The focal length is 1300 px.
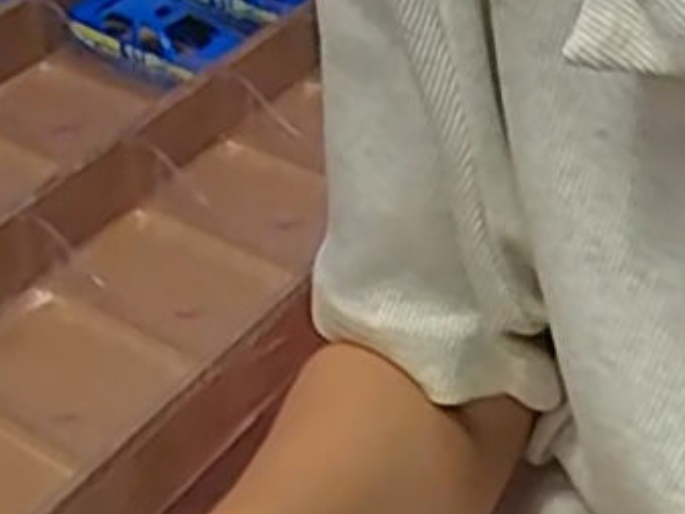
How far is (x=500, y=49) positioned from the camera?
303mm

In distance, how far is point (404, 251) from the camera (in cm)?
35.4

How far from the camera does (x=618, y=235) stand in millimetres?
296

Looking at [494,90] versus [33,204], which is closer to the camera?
[494,90]

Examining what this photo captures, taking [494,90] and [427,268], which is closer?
[494,90]

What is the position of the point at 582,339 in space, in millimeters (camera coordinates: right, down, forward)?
(57, 20, 306)

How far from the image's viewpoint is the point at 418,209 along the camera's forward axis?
0.34 metres

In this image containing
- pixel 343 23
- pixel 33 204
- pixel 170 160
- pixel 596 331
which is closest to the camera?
pixel 596 331

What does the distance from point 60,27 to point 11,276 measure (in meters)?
0.25

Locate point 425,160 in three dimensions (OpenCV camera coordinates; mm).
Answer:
(21, -25, 338)

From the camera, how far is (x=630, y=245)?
295 millimetres

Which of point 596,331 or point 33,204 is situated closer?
point 596,331

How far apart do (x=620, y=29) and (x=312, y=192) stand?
51.0 cm

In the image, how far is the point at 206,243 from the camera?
74.0 cm

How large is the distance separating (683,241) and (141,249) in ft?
1.57

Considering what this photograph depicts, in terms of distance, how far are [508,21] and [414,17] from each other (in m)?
0.02

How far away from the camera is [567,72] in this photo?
0.29 m

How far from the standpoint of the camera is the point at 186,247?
736mm

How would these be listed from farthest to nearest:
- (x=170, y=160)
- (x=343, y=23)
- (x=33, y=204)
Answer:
(x=170, y=160), (x=33, y=204), (x=343, y=23)

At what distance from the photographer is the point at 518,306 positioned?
0.34 m

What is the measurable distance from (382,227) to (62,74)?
556mm

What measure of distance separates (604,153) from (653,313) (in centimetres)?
3.8

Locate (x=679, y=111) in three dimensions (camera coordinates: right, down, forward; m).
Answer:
(0.071, -0.030, 0.273)
